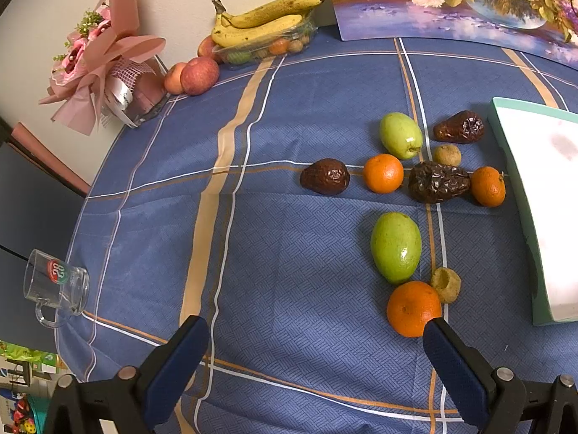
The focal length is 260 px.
Is the pixel column number of the large green fruit at x=394, y=238 higher than that of the image's centre column?
Yes.
If something struck the large green fruit at x=394, y=238 on its right as seen in the photo, would the large green fruit at x=394, y=238 move toward the middle or the edge of the frame?
The middle.
